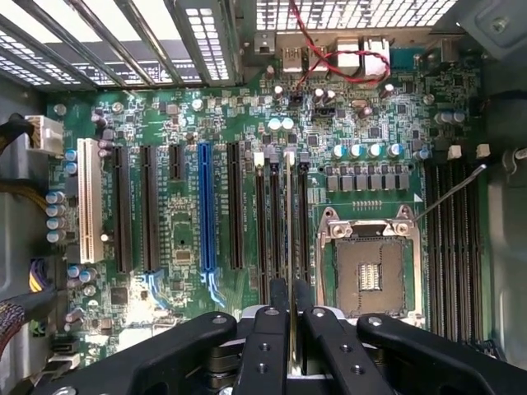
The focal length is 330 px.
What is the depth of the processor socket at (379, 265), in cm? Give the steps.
True size ≈ 7.8 cm
Edges: (315, 267), (420, 265)
Apparent size = √((420 - 315)² + (267 - 265)²) = 105 px
Distance = focal length × true size / apparent size = 330 × 7.8 / 105 = 24.5 cm
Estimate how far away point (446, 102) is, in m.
0.241
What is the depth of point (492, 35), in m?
0.181
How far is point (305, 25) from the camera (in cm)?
19.7
